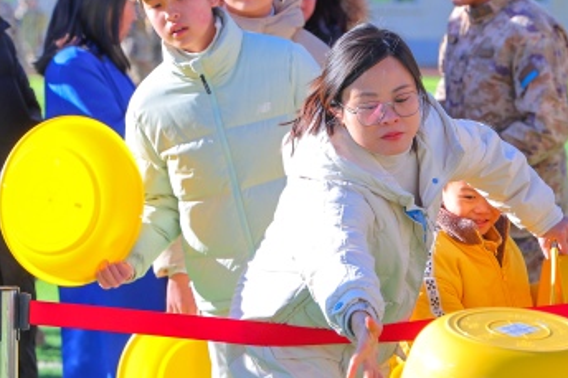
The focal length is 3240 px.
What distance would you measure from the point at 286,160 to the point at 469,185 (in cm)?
106

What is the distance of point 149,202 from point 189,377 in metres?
0.75

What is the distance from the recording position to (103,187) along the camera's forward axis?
389 inches

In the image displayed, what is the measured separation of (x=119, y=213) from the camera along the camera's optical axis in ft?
32.3

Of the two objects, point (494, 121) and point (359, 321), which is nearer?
point (359, 321)

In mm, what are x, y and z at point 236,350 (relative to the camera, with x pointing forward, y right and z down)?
(9071, -132, 452)

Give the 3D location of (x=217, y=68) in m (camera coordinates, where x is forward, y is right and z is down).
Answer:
(10.17, -0.21, -0.38)

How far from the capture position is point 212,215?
33.7ft

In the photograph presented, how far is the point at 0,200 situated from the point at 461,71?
3774 mm

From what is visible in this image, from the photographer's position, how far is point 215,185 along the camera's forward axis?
10.2 meters

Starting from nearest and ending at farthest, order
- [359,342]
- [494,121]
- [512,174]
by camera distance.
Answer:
[359,342]
[512,174]
[494,121]

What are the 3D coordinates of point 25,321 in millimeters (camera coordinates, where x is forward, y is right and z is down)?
(8587, -682, 349)

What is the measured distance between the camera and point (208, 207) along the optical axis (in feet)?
33.6

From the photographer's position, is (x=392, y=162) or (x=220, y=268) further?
(x=220, y=268)

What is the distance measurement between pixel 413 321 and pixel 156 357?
184cm

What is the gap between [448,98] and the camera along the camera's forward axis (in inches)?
541

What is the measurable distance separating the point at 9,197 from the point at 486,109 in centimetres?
366

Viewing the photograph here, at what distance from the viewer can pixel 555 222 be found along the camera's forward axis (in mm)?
9684

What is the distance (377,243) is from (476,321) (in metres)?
0.33

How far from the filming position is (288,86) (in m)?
10.4

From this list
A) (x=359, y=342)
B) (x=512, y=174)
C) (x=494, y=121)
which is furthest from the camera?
(x=494, y=121)

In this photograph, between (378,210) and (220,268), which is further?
(220,268)

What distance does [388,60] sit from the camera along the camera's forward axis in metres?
8.50
